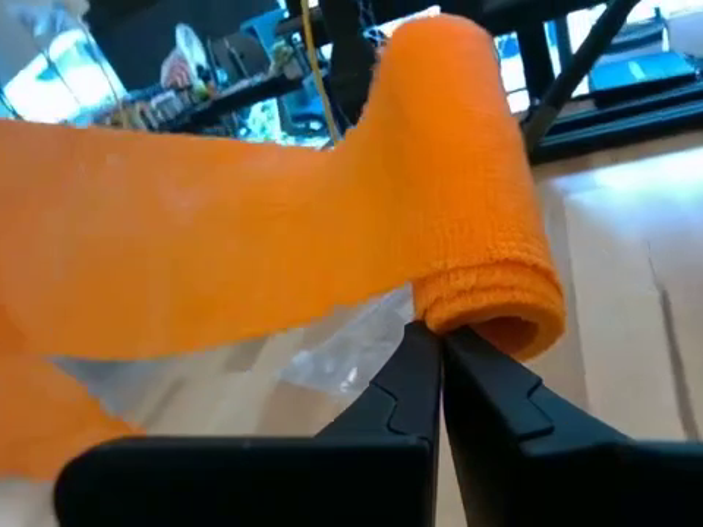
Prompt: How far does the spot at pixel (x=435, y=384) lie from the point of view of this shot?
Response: around 74 mm

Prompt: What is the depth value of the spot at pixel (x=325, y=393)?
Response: around 357 mm

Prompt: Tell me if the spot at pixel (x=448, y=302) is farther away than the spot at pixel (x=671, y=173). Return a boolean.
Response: false

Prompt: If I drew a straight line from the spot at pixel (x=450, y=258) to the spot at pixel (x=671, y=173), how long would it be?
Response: around 404 mm

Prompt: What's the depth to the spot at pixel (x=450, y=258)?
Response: around 110 mm

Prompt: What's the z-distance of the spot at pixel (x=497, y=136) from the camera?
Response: around 131 mm

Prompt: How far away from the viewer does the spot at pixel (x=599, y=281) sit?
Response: around 336 mm

